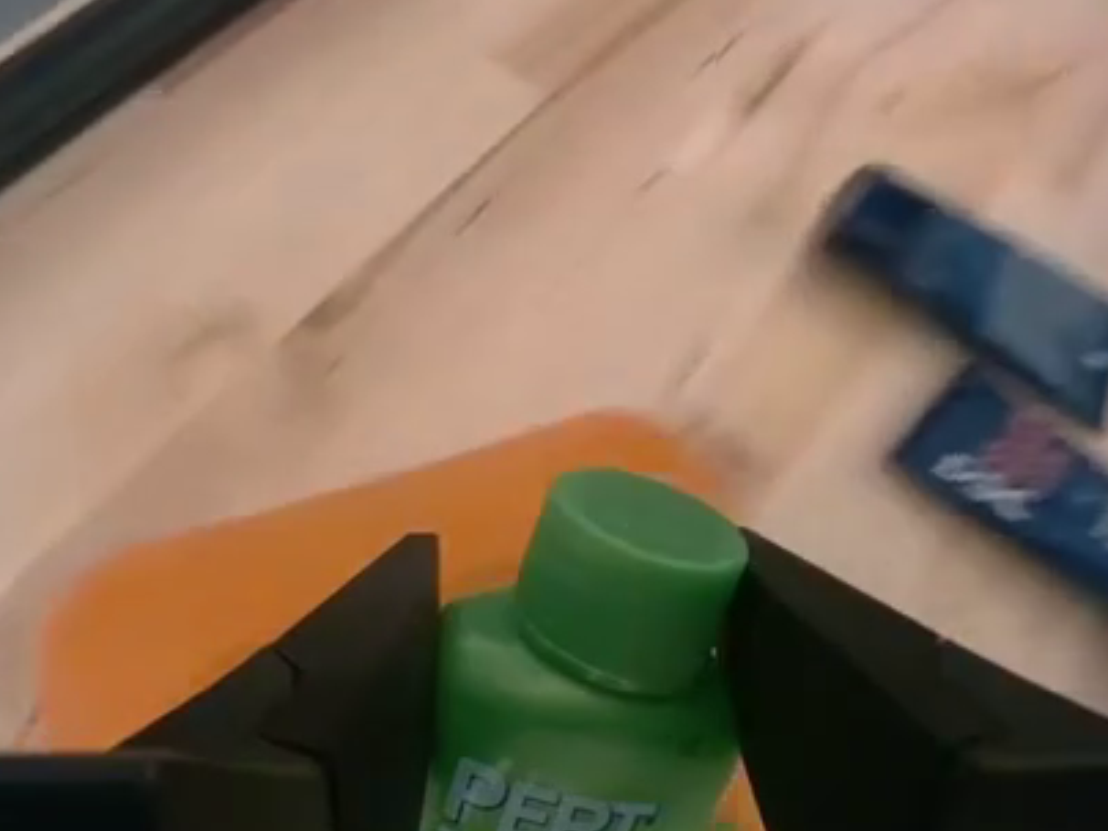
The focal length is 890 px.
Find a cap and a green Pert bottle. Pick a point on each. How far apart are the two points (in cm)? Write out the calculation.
Cap: at (634, 563), depth ≈ 8.6 cm
Green Pert bottle: at (585, 725), depth ≈ 8.7 cm
Difference across the image ≈ 1.7 cm
Depth difference = 8.7 − 8.6 = 0.1 cm
Total distance = √(difference across the image² + depth difference²) = √(1.7² + 0.1²) = 1.7 cm
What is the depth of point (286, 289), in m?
0.258
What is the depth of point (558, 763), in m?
0.088
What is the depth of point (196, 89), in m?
0.282
